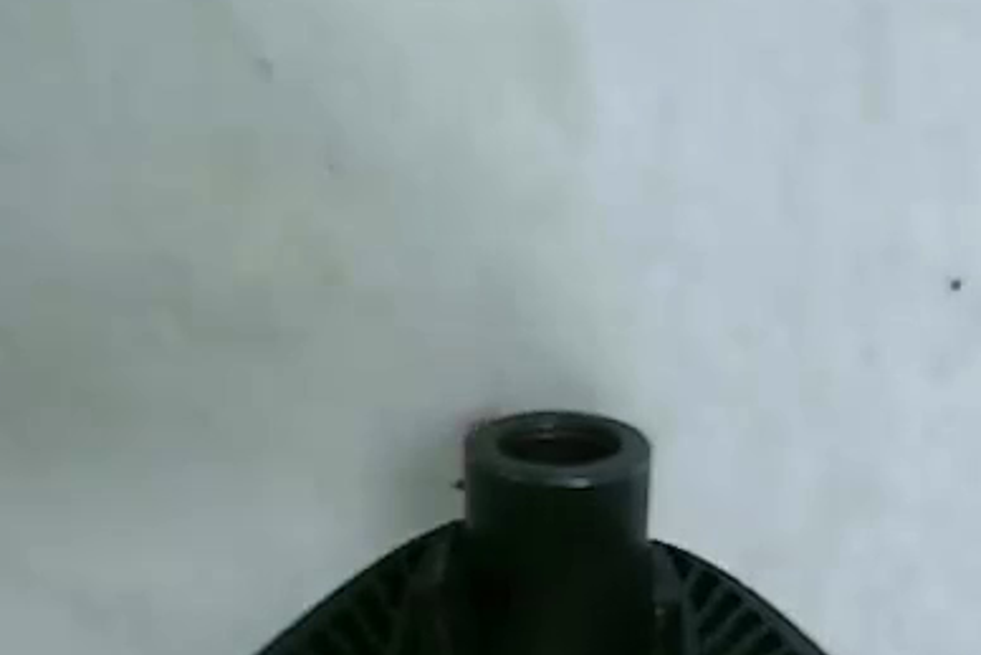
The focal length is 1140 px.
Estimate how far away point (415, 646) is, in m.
0.110
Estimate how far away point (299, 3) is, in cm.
11.1
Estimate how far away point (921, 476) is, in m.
0.131
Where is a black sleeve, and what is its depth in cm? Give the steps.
Position in the image: (552, 610)
Edges: (469, 600), (656, 600)
Apparent size = 656 - 469 = 187 px
Actual size ≈ 1.9 cm
Depth = focal length · actual size / apparent size = 1140 · 1.9 / 187 = 11.6 cm
